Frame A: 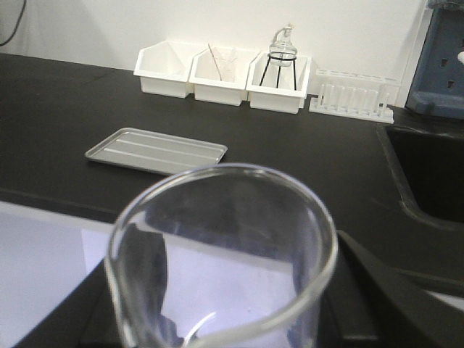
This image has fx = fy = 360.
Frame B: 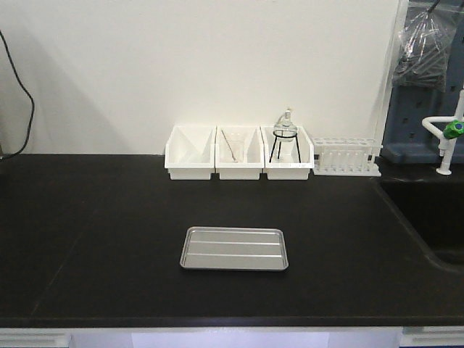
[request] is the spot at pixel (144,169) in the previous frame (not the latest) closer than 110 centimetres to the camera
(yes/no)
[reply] Yes
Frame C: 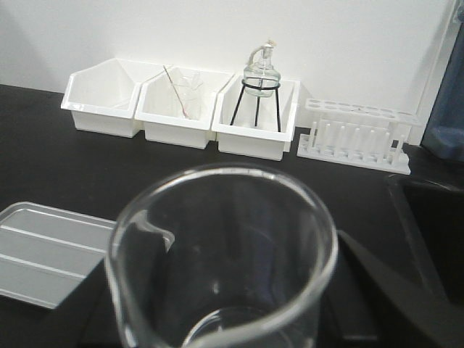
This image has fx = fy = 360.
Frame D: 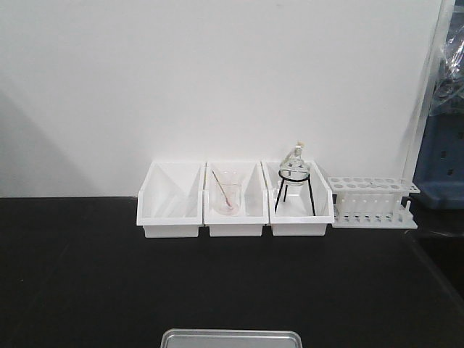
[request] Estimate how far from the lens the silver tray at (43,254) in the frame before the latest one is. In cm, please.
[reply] About 43.6 centimetres
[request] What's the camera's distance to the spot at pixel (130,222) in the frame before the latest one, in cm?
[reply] About 10.0 centimetres
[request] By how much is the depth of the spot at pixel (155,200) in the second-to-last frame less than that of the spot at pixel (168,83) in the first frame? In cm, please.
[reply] 88.3 centimetres
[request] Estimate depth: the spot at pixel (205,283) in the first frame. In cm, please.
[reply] About 10.8 centimetres
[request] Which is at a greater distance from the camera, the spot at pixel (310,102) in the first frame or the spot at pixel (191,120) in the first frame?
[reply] The spot at pixel (310,102) in the first frame
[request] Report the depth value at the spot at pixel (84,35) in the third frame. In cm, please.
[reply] About 90.0 centimetres
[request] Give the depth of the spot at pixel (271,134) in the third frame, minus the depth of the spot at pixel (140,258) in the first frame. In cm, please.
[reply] 57.4 centimetres
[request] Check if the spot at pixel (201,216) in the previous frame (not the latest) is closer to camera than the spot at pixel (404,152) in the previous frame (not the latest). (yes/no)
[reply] Yes
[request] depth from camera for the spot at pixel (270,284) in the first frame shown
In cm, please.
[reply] About 10.5 centimetres
